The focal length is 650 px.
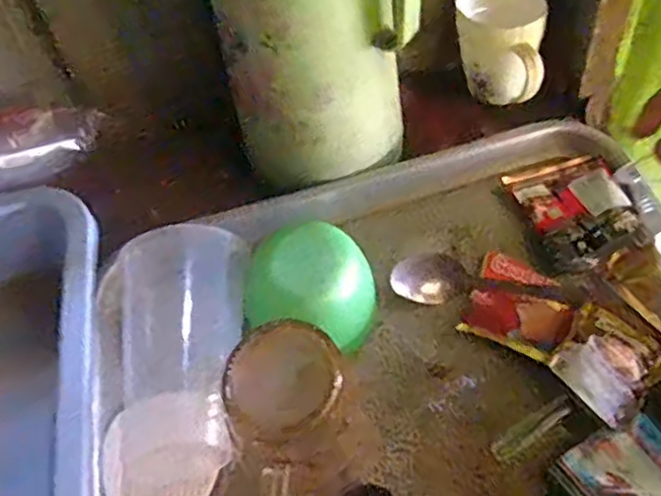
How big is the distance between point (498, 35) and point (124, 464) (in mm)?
418

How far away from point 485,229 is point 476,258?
2.8 cm

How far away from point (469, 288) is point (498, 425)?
96mm

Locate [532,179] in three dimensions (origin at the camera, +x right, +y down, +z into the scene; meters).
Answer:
(0.170, -0.058, 0.521)

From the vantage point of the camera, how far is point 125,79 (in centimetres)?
54.6

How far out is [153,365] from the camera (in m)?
0.45

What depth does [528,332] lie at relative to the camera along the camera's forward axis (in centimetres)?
47.8

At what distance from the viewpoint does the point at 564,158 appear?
0.53 meters

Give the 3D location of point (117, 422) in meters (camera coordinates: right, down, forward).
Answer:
(-0.125, 0.101, 0.446)

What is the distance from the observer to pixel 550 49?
0.57 metres

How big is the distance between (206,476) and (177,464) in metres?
0.02

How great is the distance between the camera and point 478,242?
1.700ft

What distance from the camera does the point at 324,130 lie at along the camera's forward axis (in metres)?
0.49

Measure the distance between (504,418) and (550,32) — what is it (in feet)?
1.12

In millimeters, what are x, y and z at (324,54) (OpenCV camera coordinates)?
(-3, -134, 432)

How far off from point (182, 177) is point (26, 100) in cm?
14.2

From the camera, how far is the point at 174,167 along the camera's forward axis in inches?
22.76

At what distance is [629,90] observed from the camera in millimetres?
574
